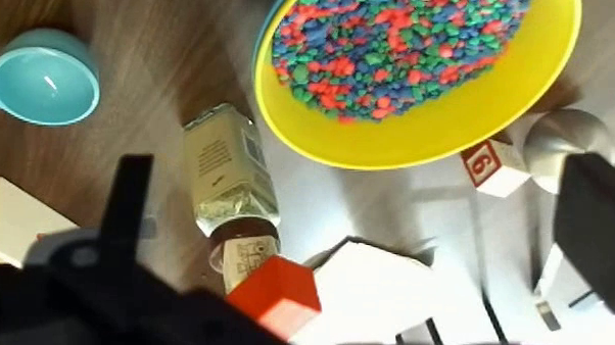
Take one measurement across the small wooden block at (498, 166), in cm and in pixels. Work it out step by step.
Physical size ≈ 4.0 cm
Edges: (471, 180), (519, 156)
Apparent size = √((519 - 471)² + (180 - 156)²) = 54 px
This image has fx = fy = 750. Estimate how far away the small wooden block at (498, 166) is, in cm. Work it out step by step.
Depth = focal length · physical size / apparent size = 750 · 4.0 / 54 = 55.6 cm
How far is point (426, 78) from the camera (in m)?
0.449
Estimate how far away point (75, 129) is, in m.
0.501
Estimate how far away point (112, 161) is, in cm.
53.0
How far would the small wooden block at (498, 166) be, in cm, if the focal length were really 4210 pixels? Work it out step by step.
Depth = focal length · physical size / apparent size = 4210 · 4.0 / 54 = 311.9 cm
